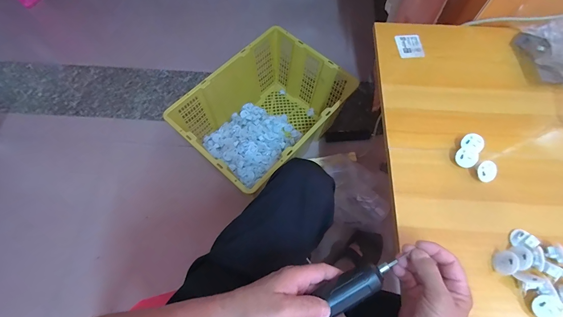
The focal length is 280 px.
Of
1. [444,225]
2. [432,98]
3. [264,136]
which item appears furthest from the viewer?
[264,136]

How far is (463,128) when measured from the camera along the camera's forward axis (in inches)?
19.61

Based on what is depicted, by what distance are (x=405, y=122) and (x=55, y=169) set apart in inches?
45.08

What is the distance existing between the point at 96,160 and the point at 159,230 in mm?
365

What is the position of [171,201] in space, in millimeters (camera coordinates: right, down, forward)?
(-376, 147, 969)

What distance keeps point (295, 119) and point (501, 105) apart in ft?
2.145

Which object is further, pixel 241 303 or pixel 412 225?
pixel 412 225

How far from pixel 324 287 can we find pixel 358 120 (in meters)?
0.797

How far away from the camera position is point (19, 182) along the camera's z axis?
97.6 centimetres

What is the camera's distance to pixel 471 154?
0.455 m

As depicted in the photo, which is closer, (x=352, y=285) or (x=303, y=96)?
(x=352, y=285)

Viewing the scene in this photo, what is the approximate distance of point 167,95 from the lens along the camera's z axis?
1.116m

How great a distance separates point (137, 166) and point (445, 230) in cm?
97.4

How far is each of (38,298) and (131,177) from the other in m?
0.421

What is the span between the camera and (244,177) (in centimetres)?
89.3

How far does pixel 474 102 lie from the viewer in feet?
1.731

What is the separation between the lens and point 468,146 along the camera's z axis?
0.460 metres

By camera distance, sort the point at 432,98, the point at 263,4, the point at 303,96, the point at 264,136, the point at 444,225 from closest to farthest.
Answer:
the point at 444,225, the point at 432,98, the point at 264,136, the point at 303,96, the point at 263,4

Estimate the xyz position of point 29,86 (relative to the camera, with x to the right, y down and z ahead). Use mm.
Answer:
(-965, -277, 1082)

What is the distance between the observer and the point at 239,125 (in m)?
1.017

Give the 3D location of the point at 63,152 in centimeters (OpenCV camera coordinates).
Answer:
(-79.8, -2.4, 103.3)

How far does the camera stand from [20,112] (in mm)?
1042

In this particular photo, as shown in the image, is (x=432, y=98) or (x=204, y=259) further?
(x=432, y=98)
